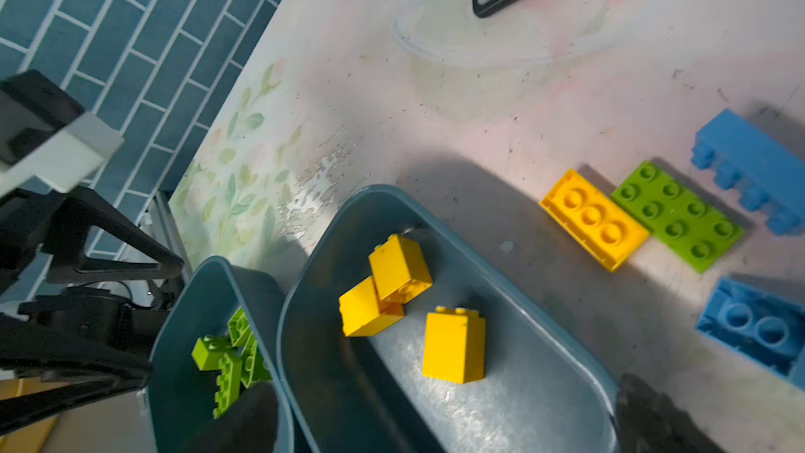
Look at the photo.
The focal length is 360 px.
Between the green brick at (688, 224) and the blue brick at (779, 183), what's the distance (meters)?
Looks like 0.045m.
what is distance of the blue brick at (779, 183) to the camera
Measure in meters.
Approximately 0.174m.
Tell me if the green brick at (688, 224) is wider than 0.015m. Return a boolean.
True
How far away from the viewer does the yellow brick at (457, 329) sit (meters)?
It's roughly 0.238m from the lens.
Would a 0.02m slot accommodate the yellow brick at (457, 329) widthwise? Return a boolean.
False
